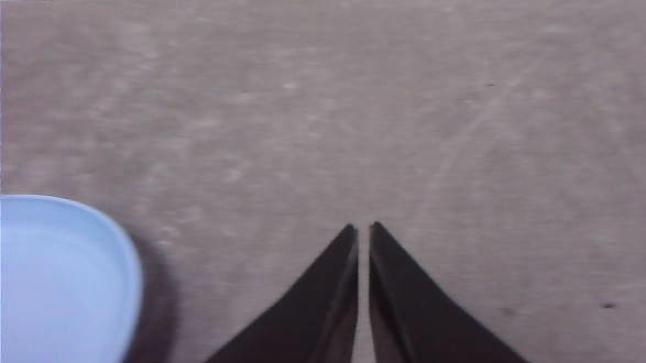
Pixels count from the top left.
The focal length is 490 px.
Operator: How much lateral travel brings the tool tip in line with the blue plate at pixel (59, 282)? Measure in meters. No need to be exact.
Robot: left: 0.16
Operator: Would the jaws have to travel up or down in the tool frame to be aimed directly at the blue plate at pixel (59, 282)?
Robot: down
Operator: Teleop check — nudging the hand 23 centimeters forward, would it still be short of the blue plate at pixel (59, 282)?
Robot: nope
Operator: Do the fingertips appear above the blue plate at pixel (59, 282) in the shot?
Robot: yep
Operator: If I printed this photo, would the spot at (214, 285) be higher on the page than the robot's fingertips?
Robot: nope
